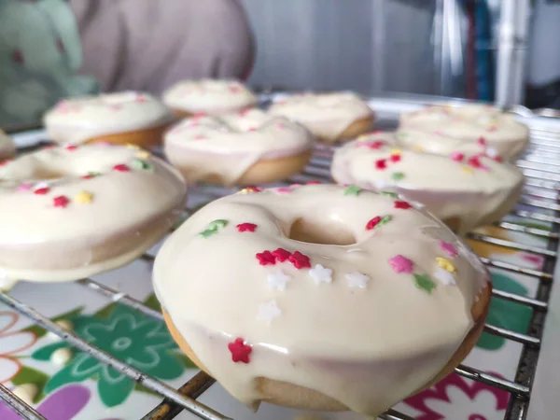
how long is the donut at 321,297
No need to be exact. 8 centimeters
